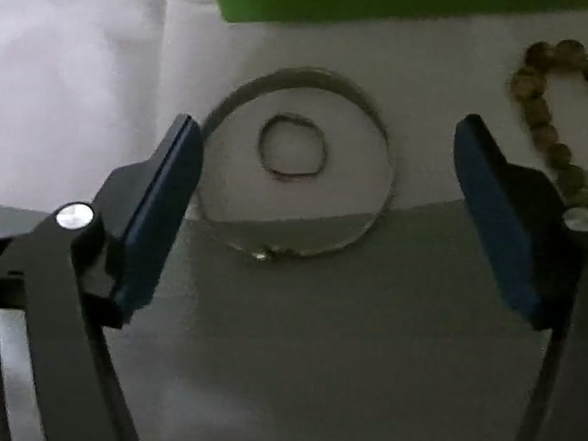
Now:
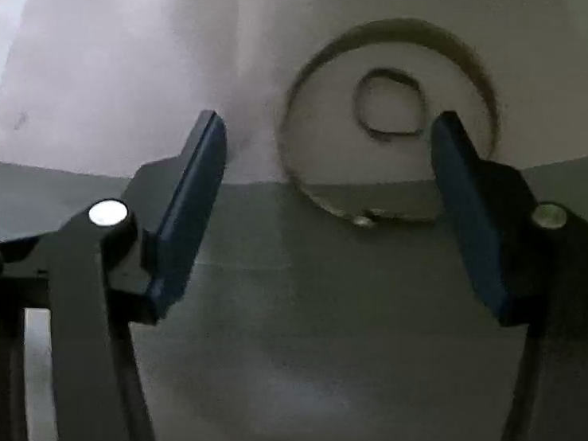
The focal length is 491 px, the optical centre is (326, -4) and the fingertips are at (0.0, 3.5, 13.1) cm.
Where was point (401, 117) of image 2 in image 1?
[302, 159]
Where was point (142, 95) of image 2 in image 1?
[75, 141]
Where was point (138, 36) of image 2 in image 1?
[72, 88]
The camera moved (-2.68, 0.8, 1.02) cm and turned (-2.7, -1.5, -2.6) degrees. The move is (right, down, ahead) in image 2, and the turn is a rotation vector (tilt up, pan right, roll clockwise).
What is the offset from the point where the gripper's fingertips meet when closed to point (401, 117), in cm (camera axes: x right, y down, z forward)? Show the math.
In image 1: (302, 159)
Lens distortion: small
Corrected for the turn = (302, 159) rotated by (2.7, 1.5, 2.6) degrees = (308, 133)
Disparity in x = 308 − 401 = -93 px
Pixels from centre = 308 − 326 = -18 px
Depth = (focal length × move right − pixels from centre × move ahead) / disparity = (491 × (-2.68) − (-18) × 1.02) / (-93) = (-1315.88 − (-18.36)) / (-93) = -1297.52 / (-93) = 14.0 cm
Right of the camera ≈ 2.2 cm
Down from the camera ≈ 3.6 cm
From the fingertips = (right, down, depth) − fingertips = (2.2, 3.6, 14.0) − (0.0, 3.5, 13.1) = (2.2, 0.1, 0.9) cm
If I closed now, would that point be between the fingertips? maybe
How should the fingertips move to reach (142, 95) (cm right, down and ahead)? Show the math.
In image 1: (75, 141)
Lens distortion: too large to triangulate
Estimated depth ≈ 13.6 cm
Right of the camera ≈ -5.4 cm
Down from the camera ≈ 2.9 cm
From the fingertips = (right, down, depth) − fingertips = (-5.4, 2.9, 13.6) − (0.0, 3.5, 13.1) = (-5.4, -0.6, 0.5) cm
If I closed now, would that point be between the fingertips? no
